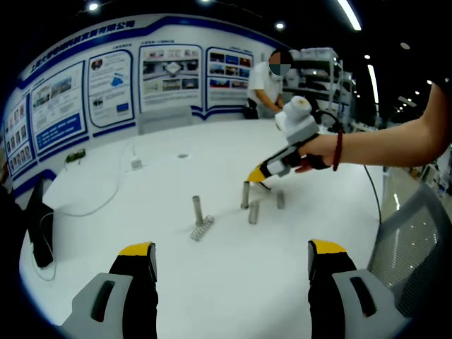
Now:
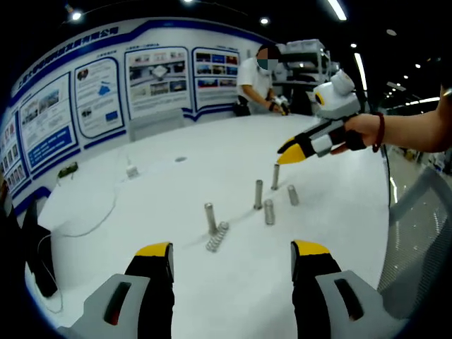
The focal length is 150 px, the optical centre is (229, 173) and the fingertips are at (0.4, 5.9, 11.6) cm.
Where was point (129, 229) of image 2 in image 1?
[127, 215]
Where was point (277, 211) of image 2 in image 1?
[261, 212]
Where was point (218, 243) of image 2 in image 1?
[202, 234]
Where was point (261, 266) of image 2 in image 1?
[237, 259]
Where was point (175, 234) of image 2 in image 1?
[166, 223]
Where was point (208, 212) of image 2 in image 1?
[196, 204]
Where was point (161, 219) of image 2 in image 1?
[156, 208]
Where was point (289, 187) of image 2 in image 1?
[278, 191]
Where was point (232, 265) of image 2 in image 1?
[210, 254]
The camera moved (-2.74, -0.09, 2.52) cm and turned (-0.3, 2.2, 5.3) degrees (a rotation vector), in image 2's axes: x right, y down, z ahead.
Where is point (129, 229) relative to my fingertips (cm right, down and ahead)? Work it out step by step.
Match in image 1: (127, 215)
Lens distortion: too large to triangulate
Depth by eye ≈ 22.3 cm
Right of the camera ≈ -18.8 cm
Down from the camera ≈ 10.6 cm
Offset = (right, down, depth) - fingertips = (-18.8, 10.6, 22.3) - (0.4, 5.9, 11.6) = (-19.2, 4.7, 10.7) cm
Between the fingers? no
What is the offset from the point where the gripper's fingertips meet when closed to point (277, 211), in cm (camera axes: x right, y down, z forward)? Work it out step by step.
Match in image 1: (261, 212)
Lens distortion: small
With the camera's turn undone = (261, 212) rotated by (0.3, -2.2, -5.3) degrees = (258, 208)
Disparity in x = 258 - 277 = -19 px
Pixels from centre = 258 - 229 = 29 px
Depth = (focal length × move right - pixels from centre × move ahead) / disparity = (150 × (-2.74) - 29 × 2.52) / (-19) = (-411 - 73.08) / (-19) = -484.08 / (-19) = 25.5 cm
Right of the camera ≈ 8.6 cm
Down from the camera ≈ 6.9 cm
Offset = (right, down, depth) - fingertips = (8.6, 6.9, 25.5) - (0.4, 5.9, 11.6) = (8.2, 1.0, 13.9) cm
Between the fingers? no
